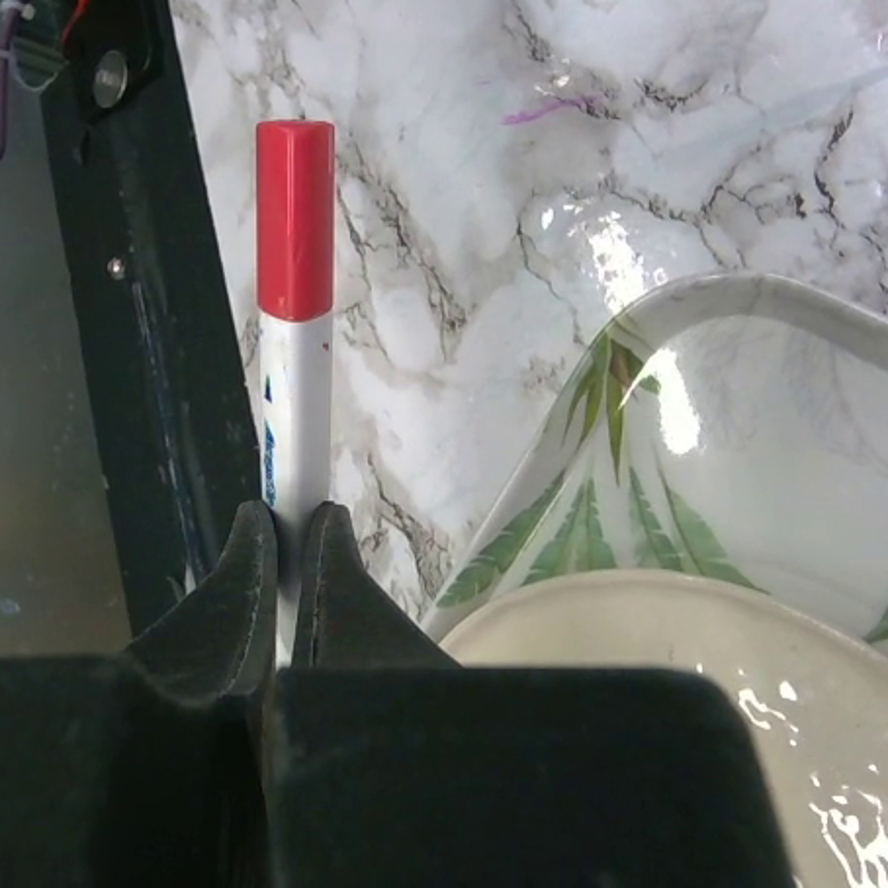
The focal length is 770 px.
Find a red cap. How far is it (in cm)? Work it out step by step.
Location: (292, 149)
Opposite edges: (295, 122), (295, 319)
Apparent size = 319 - 122 = 197 px
Physical size ~ 3.0 cm
Distance = focal length * physical size / apparent size = 770 * 3.0 / 197 = 11.7 cm
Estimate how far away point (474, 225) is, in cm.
27.9
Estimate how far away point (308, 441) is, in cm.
13.4
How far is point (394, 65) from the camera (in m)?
0.300
